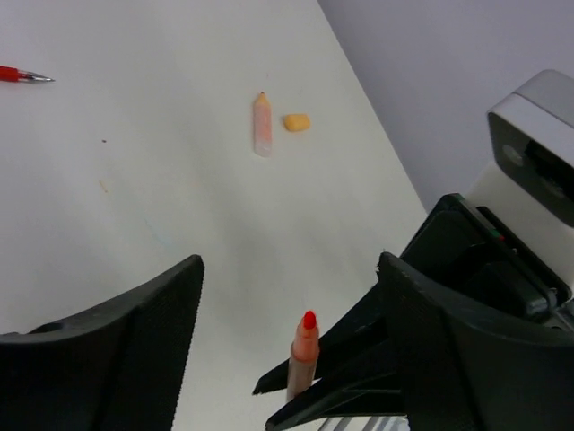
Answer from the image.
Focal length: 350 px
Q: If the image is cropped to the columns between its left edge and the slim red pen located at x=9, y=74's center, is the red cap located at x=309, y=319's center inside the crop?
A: no
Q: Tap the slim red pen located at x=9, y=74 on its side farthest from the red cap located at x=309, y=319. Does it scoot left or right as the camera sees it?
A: right
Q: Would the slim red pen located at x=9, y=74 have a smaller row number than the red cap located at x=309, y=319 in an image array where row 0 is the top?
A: yes
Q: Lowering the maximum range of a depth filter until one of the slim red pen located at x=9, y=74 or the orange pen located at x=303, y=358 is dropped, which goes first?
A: the slim red pen
